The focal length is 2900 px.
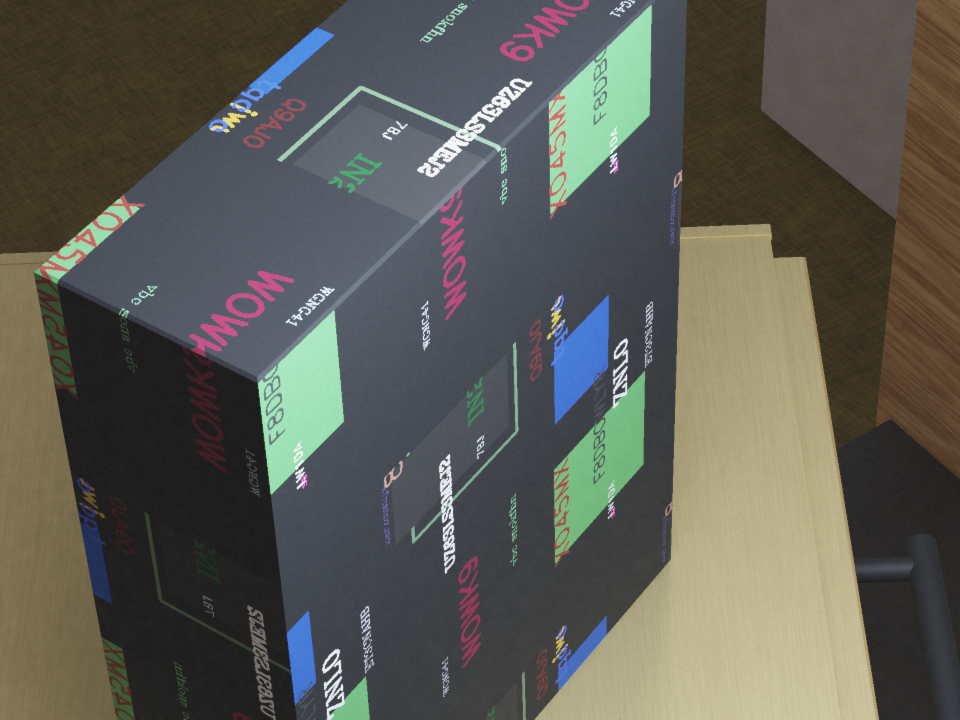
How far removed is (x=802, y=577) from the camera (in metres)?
0.858

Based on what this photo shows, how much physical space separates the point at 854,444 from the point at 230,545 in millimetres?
1004

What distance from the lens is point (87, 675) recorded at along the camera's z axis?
839 mm

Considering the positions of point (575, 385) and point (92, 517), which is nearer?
point (92, 517)

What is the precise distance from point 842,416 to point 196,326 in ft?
7.044

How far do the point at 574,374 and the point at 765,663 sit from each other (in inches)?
5.24

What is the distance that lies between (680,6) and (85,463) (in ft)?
0.603

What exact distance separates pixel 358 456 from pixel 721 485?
0.243m

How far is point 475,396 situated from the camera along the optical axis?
0.705m

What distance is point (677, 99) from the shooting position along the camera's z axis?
28.96 inches

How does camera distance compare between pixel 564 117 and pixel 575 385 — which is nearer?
pixel 564 117

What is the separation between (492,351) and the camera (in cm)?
70.3

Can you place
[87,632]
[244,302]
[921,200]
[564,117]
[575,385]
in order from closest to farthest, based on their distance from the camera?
[244,302], [564,117], [575,385], [87,632], [921,200]

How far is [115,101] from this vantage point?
3092 millimetres

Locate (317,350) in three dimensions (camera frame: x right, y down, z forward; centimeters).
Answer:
(-3.5, -0.2, 62.9)

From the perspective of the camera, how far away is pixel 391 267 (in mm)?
642

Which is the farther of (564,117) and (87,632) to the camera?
(87,632)

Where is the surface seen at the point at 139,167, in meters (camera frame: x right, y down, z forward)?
(-0.354, -0.200, 3.014)

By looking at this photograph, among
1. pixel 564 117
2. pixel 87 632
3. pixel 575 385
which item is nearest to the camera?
pixel 564 117

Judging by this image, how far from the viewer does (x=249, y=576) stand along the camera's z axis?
2.180 feet

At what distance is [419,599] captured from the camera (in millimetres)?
724

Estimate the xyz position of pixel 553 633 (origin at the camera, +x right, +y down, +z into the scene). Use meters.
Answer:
(0.020, 0.076, 0.809)

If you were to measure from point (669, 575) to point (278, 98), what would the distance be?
0.244 m
